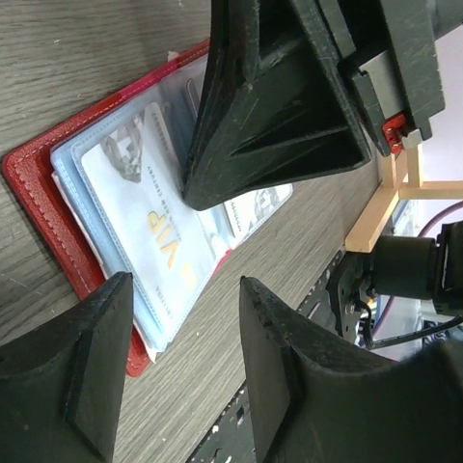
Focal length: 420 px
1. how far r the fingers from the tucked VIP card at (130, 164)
The fingertips are 5.0 centimeters from the tucked VIP card at (130, 164).
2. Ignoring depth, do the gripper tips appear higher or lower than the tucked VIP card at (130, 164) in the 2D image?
In the 2D image, the gripper tips appear lower than the tucked VIP card at (130, 164).
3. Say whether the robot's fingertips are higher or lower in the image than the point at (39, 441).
The robot's fingertips are higher in the image.
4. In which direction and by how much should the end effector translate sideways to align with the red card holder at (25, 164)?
Estimate: 5.1 centimeters to the left.
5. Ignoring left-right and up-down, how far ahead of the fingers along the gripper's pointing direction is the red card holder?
About 2.0 centimeters.
